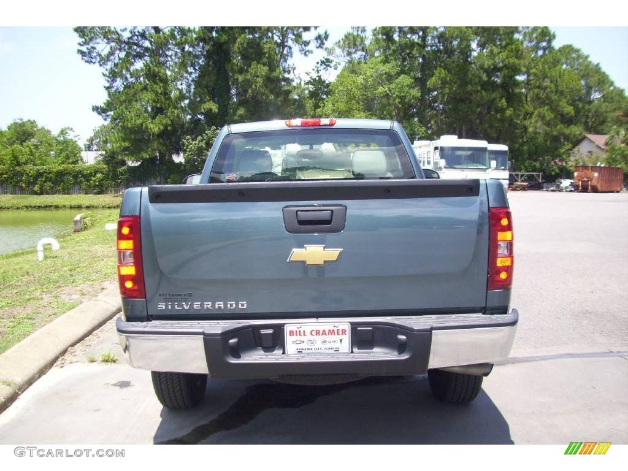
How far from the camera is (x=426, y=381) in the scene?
14.9 ft

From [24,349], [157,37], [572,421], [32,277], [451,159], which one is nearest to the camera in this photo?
[572,421]

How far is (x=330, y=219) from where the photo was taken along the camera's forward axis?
3.05 metres

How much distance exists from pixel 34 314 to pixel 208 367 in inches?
160

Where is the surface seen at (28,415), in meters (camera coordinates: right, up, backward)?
(-2.05, -1.29, -3.97)

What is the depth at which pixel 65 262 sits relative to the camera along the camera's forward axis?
10016mm

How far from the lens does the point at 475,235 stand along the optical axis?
10.1 feet

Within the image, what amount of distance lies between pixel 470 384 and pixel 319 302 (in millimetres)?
1483

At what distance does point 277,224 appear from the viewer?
3.05 metres

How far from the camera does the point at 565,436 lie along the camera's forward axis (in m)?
3.55

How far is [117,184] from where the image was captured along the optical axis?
42.4 metres

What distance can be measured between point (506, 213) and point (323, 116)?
3717 centimetres

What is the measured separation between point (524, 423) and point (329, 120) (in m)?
2.81

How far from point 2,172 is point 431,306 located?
49296 millimetres

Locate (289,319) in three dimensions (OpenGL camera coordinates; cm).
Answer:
(-14, -47, -309)

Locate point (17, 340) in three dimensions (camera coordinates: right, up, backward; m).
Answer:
(-2.79, -0.98, -5.20)

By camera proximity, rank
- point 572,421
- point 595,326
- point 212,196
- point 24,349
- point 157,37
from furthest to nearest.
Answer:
point 157,37 > point 595,326 > point 24,349 > point 572,421 > point 212,196

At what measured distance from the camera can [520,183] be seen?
152 ft

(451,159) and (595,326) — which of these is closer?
(595,326)

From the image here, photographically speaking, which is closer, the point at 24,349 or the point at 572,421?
the point at 572,421

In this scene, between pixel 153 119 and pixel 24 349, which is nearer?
pixel 24 349

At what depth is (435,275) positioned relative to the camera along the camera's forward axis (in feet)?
10.1

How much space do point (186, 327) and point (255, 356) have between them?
16.0 inches
